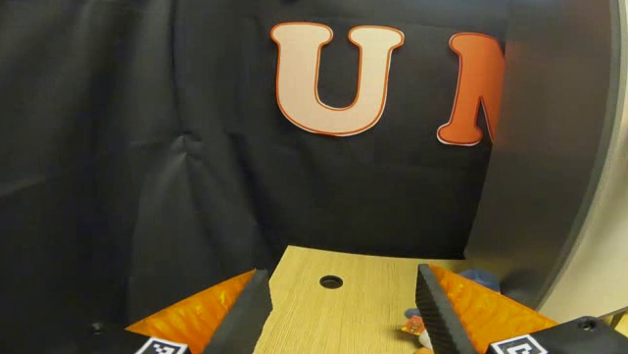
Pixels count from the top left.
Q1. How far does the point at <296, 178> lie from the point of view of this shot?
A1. 876 mm

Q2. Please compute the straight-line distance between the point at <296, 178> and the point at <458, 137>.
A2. 448 mm

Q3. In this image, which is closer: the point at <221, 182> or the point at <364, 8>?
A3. The point at <364, 8>

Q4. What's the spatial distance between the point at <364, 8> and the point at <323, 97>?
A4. 281 mm

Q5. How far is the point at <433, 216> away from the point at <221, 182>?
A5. 609 mm

